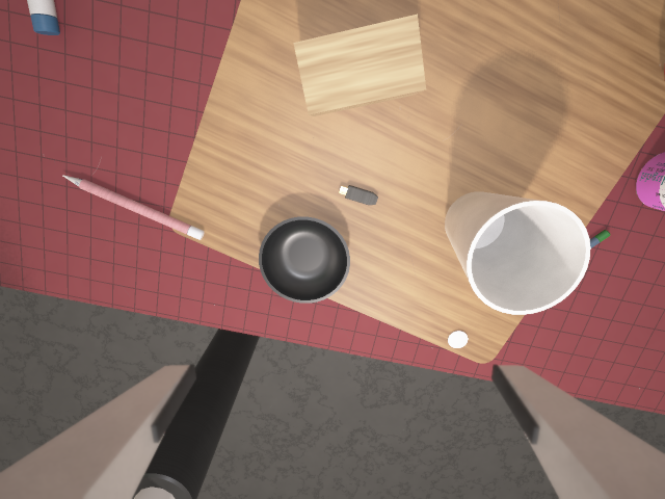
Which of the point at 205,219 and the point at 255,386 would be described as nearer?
the point at 205,219

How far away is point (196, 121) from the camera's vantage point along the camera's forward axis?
1.153 feet

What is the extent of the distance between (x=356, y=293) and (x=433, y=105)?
0.195 meters

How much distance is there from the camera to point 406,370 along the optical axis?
1.192 metres

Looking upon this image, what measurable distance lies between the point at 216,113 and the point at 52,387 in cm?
133.0

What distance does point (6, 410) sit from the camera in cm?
127.6

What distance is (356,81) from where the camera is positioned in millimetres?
282

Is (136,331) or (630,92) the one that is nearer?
(630,92)

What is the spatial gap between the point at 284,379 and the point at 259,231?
0.939 metres

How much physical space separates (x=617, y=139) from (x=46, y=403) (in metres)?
1.630

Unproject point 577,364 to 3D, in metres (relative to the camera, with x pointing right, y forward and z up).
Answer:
(0.269, 0.421, -0.126)

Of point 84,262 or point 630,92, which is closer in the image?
point 630,92

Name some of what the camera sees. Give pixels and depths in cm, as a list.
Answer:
- block (362,66): 27.9 cm
- coin (457,339): 41.3 cm
- plug (358,194): 36.2 cm
- pen (137,207): 36.8 cm
- bowl (303,260): 38.6 cm
- cup (517,250): 34.0 cm

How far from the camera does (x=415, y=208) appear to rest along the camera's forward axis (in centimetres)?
37.1

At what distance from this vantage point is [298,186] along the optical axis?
0.368 meters

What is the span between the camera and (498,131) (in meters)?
0.348

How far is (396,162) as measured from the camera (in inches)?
14.11

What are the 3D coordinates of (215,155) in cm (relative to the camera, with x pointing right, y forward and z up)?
(-11.0, 36.0, 8.8)
